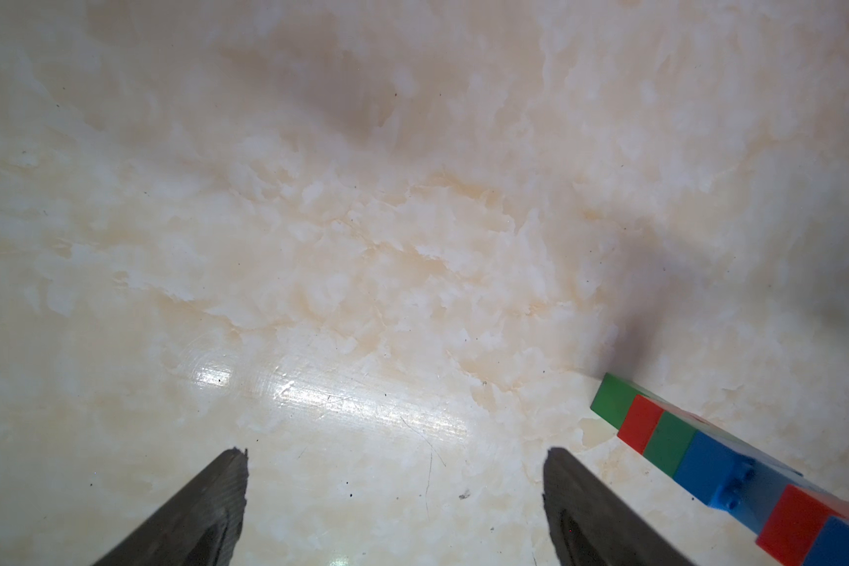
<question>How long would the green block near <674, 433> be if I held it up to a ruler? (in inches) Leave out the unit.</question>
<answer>1.3</answer>
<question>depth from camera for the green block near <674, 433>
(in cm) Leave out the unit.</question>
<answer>19.9</answer>
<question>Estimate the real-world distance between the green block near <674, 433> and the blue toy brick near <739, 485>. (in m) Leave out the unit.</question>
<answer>0.032</answer>
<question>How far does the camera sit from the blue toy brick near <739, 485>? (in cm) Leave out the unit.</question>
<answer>17.4</answer>
